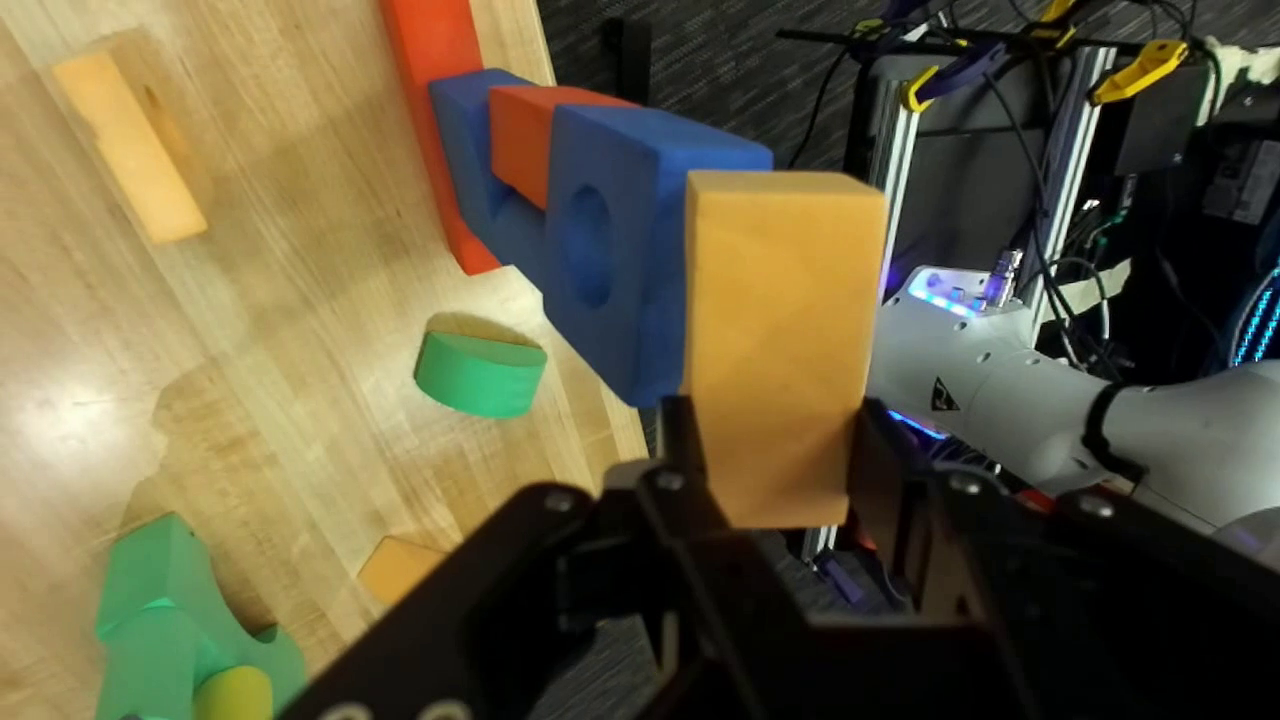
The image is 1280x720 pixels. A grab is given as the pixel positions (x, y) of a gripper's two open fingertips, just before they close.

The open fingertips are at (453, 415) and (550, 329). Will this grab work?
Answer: Yes

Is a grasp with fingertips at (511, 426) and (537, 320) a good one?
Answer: Yes

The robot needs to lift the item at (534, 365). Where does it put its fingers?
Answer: [[420, 403], [538, 334]]

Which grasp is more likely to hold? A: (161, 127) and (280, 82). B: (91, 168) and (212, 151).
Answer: B

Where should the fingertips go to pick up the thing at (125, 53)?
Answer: [[84, 156], [195, 124]]

